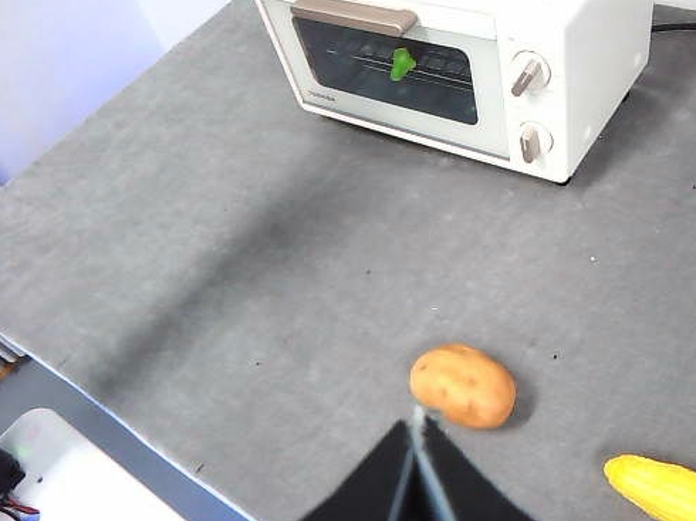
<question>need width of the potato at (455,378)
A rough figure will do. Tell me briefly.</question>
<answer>Maybe 6 cm.</answer>
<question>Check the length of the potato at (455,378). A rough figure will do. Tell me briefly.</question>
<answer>Around 9 cm long.</answer>
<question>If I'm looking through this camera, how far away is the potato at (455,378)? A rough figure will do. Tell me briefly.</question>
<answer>51 cm.</answer>
